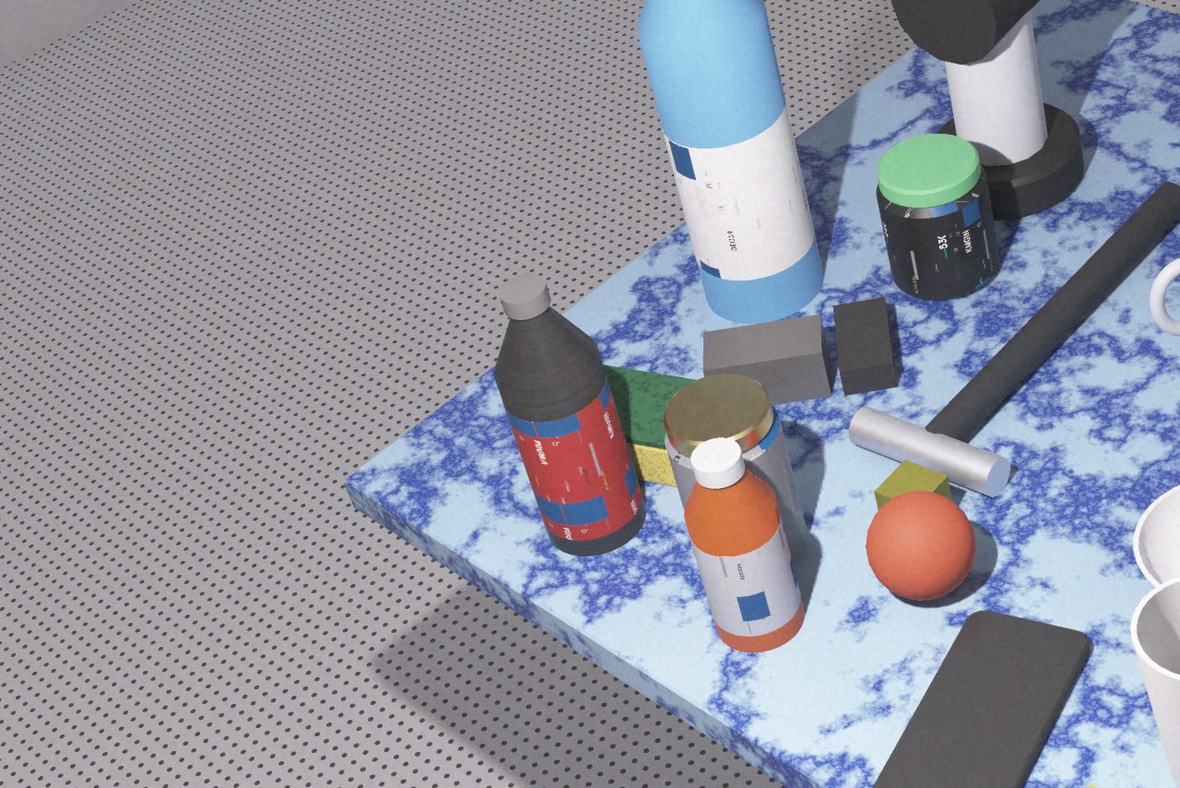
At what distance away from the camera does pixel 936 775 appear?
4.347 ft

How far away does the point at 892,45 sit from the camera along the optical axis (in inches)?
128.39

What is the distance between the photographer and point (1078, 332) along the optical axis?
1.600 metres

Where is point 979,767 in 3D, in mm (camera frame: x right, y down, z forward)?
(220, 211, 1322)

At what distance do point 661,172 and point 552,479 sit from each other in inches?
66.77

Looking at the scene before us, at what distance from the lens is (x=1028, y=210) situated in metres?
1.704

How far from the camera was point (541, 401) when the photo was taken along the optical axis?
1.460 m

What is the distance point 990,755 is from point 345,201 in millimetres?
2097

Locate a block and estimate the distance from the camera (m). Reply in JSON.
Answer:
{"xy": [865, 346], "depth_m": 1.607}

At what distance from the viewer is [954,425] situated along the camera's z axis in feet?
4.999

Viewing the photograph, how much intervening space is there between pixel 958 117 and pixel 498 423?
0.402 m

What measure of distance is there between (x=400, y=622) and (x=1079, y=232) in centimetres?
114.0

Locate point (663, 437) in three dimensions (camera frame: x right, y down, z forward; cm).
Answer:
(4.9, 2.9, 155.5)

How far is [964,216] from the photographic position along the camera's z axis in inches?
63.46

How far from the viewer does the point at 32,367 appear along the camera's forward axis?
10.357ft

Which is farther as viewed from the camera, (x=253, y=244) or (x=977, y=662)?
(x=253, y=244)

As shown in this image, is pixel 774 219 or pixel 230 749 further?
pixel 230 749

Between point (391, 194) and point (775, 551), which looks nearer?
point (775, 551)
